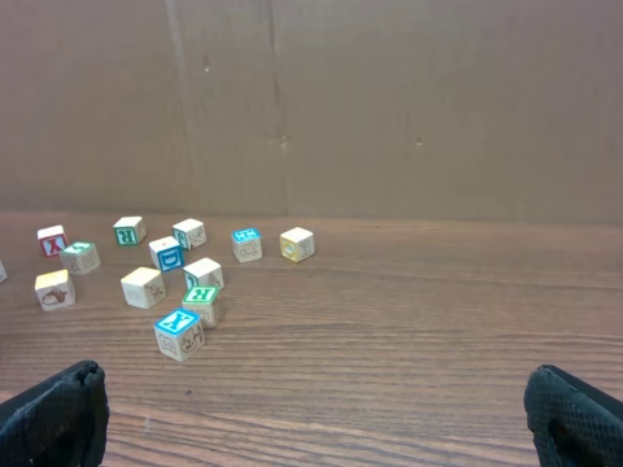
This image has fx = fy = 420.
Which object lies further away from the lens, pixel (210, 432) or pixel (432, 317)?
pixel (432, 317)
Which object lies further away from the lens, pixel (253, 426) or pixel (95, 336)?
pixel (95, 336)
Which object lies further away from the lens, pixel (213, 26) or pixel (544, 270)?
pixel (213, 26)
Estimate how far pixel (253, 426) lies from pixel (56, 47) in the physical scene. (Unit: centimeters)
around 61.4 centimeters
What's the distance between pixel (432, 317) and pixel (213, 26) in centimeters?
around 45.9 centimeters
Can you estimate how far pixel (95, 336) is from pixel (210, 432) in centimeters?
around 18.0 centimeters
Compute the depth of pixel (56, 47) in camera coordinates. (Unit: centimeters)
around 62.1 centimeters
